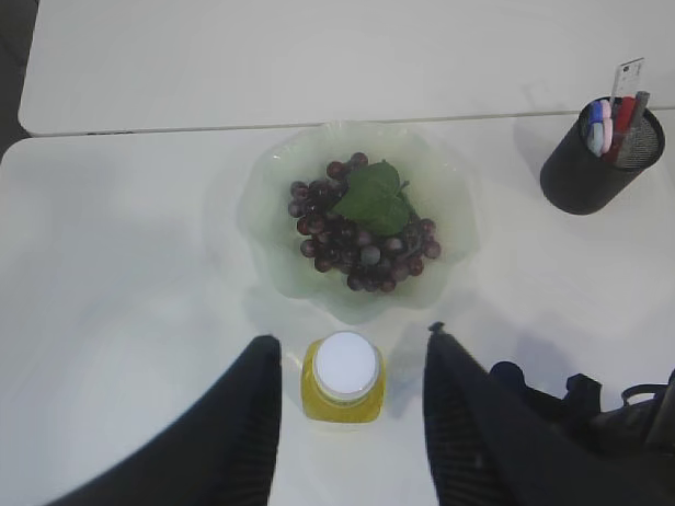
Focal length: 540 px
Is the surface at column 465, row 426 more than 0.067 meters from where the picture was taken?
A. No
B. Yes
B.

